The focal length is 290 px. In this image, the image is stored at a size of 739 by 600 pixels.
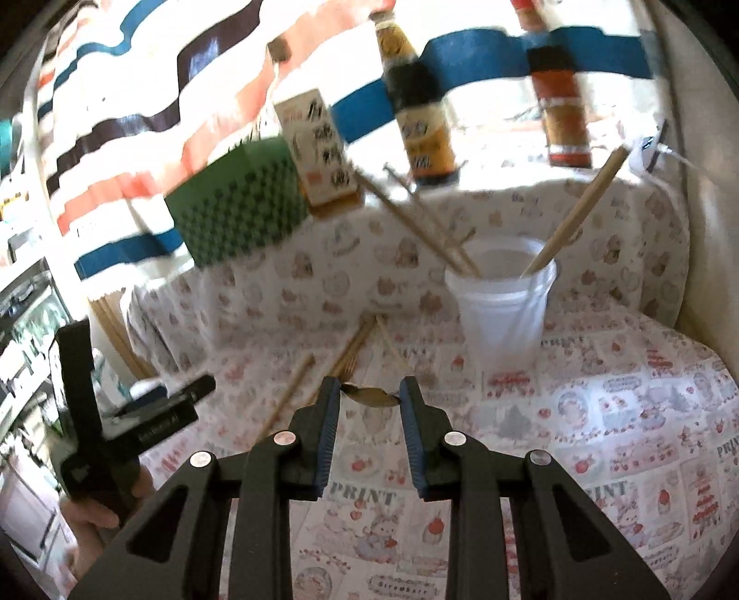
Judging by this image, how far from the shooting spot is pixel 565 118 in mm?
208

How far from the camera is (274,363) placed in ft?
1.198

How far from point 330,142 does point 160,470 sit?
0.440m

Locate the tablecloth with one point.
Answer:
(623, 415)

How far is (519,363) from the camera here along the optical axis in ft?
0.755

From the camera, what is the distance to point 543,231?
0.849 feet

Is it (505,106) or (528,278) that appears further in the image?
(505,106)

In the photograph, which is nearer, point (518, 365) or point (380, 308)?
point (518, 365)

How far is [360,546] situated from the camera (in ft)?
0.476

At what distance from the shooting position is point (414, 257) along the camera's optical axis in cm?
31.6

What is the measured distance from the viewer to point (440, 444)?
7.6 cm

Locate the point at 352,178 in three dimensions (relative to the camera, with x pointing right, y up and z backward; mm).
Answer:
(-20, 155, -304)

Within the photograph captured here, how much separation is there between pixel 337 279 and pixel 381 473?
0.234m

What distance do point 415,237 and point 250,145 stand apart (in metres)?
0.218

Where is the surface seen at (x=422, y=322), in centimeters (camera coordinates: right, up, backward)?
(6.6, -1.3, -34.7)

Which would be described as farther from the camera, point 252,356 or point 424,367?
point 252,356

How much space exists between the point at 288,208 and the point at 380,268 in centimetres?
13.8

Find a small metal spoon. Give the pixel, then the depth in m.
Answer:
(370, 395), 0.126 m

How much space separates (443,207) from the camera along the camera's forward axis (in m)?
0.279
